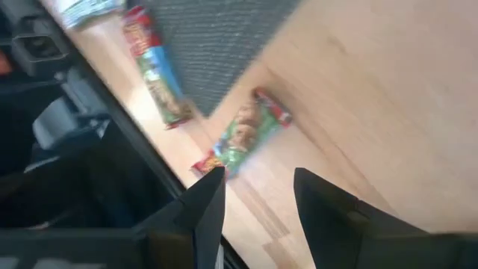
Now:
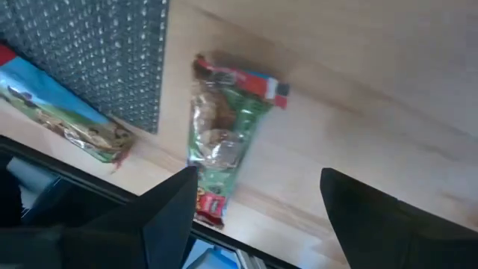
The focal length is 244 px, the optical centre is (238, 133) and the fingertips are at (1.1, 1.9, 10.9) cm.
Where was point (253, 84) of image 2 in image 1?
[277, 110]
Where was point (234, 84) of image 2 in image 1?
[268, 106]
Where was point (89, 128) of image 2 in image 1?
[173, 98]
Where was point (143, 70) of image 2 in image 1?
[222, 81]
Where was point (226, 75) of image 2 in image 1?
[266, 101]
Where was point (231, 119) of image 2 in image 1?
[258, 123]
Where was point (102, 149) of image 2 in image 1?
[170, 113]
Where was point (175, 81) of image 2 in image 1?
[238, 93]
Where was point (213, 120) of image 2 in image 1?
[248, 120]
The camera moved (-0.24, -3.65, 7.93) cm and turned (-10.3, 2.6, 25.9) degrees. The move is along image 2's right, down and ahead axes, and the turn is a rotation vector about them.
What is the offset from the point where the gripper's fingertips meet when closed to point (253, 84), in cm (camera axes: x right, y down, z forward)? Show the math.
Same point in image 1: (277, 110)
Lens distortion: small
Without the rotation = (277, 110) rotated by (10.3, -2.6, -25.9) degrees = (243, 53)
Parallax in y = 53 - 84 = -31 px
Pixels from centre = 53 - 133 = -80 px
Depth = (focal length × move down - pixels from centre × move ahead) / parallax = (244 × (-3.65) - (-80) × 7.93) / (-31) = (-890.6 - (-634.4)) / (-31) = -256.2 / (-31) = 8.3 cm
Right of the camera = (x - centre x) × depth / focal length = (253 - 238) × 8.3 / 244 = 0.5 cm
Down from the camera = (y - centre y) × depth / focal length = (84 - 133) × 8.3 / 244 = -1.7 cm
Offset = (right, down, depth) - fingertips = (0.5, -1.7, 8.3) - (1.1, 1.9, 10.9) = (-0.6, -3.6, -2.6) cm
Between the fingers? no
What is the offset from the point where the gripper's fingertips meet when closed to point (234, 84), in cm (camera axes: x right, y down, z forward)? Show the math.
Same point in image 1: (268, 106)
Lens distortion: small
Without the rotation = (268, 106) rotated by (10.3, -2.6, -25.9) degrees = (233, 53)
Parallax in y = 53 - 84 = -31 px
Pixels from centre = 53 - 133 = -80 px
Depth = (focal length × move down - pixels from centre × move ahead) / parallax = (244 × (-3.65) - (-80) × 7.93) / (-31) = (-890.6 - (-634.4)) / (-31) = -256.2 / (-31) = 8.3 cm
Right of the camera = (x - centre x) × depth / focal length = (234 - 238) × 8.3 / 244 = -0.1 cm
Down from the camera = (y - centre y) × depth / focal length = (84 - 133) × 8.3 / 244 = -1.7 cm
Offset = (right, down, depth) - fingertips = (-0.1, -1.7, 8.3) - (1.1, 1.9, 10.9) = (-1.2, -3.6, -2.6) cm
Between the fingers? no
